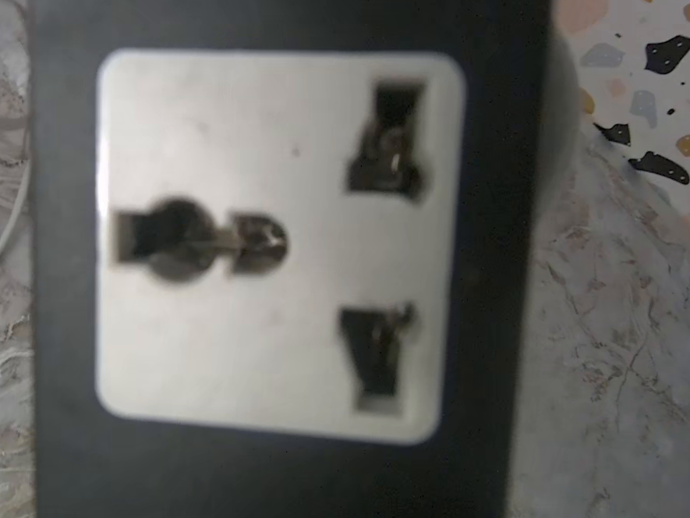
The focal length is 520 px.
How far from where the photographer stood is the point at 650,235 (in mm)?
593

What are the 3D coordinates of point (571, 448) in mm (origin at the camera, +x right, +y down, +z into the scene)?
(187, 151, 500)

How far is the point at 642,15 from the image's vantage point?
545mm

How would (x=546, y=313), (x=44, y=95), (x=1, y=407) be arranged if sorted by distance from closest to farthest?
1. (x=44, y=95)
2. (x=1, y=407)
3. (x=546, y=313)

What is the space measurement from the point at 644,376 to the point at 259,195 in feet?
1.90

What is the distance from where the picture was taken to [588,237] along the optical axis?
565 millimetres

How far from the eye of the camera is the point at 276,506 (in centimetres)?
4.9

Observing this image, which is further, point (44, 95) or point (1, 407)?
point (1, 407)

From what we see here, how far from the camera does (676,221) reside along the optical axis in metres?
0.61

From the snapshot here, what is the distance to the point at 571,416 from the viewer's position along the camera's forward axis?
1.668 feet

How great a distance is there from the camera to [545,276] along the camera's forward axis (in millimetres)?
536

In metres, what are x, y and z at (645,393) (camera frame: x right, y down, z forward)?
(0.266, 0.113, 0.543)

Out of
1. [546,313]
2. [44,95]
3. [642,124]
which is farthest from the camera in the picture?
[642,124]

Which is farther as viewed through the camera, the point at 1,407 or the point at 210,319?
the point at 1,407

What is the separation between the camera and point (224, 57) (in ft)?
0.16

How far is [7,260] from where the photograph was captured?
36.1cm

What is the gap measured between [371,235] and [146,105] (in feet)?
0.08

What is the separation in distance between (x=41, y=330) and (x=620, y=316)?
58.1 centimetres

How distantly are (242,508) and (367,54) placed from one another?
0.133 ft

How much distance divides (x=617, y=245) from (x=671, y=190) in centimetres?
10.3

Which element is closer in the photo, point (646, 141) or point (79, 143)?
point (79, 143)

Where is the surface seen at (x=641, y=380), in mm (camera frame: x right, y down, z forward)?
(264, 103, 545)
